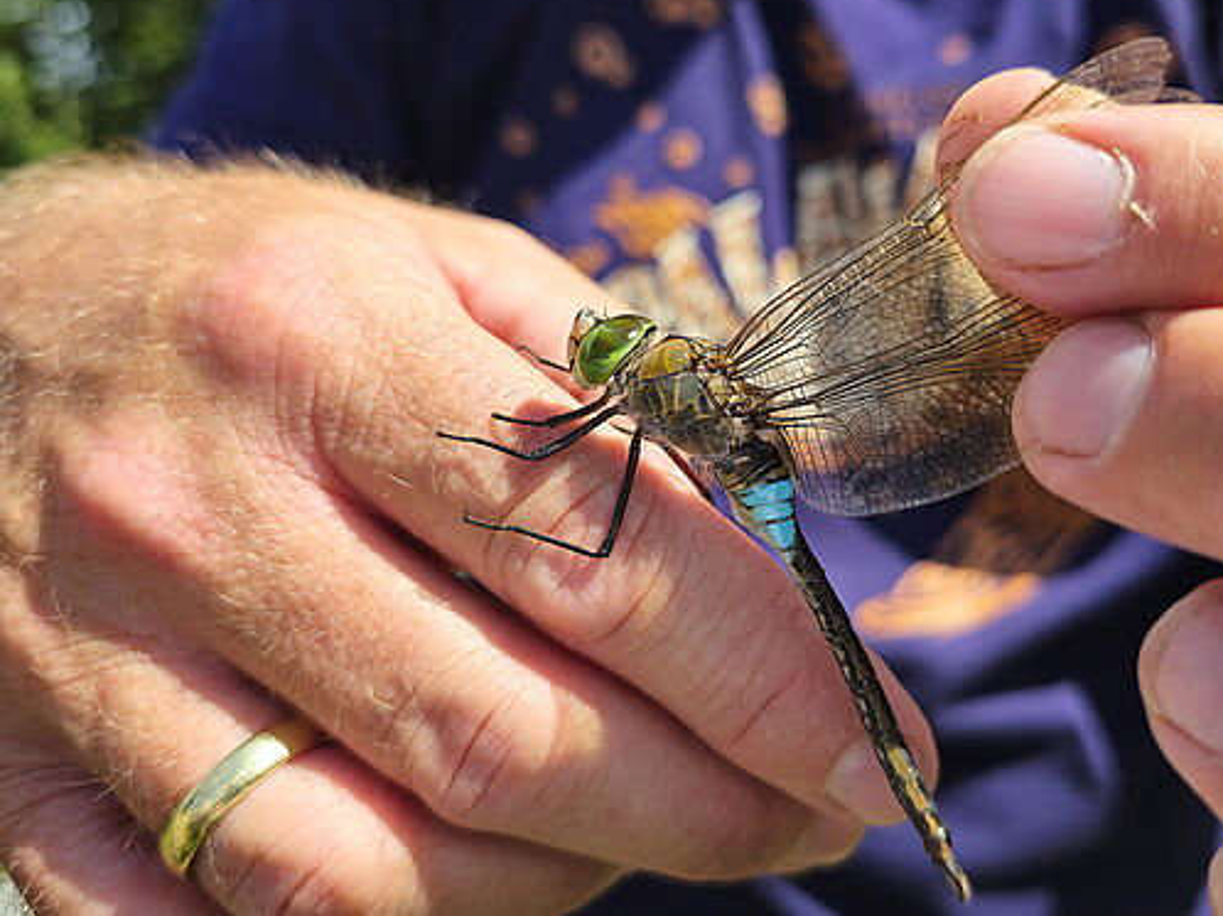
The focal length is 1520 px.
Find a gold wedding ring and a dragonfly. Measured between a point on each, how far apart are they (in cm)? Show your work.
Gold wedding ring: pixel (229, 787), depth ~ 14.2 cm
Dragonfly: pixel (843, 399), depth ~ 15.8 cm
Offset in the image plane ~ 6.9 cm
Depth offset = 15.8 - 14.2 = 1.6 cm
Straight-line distance = sqrt(offset in the image plane**2 + depth offset**2) = sqrt(6.9**2 + 1.6**2) = 7.1 cm
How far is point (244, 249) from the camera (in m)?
0.153
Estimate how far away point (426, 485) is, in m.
0.143
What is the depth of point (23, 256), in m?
0.167
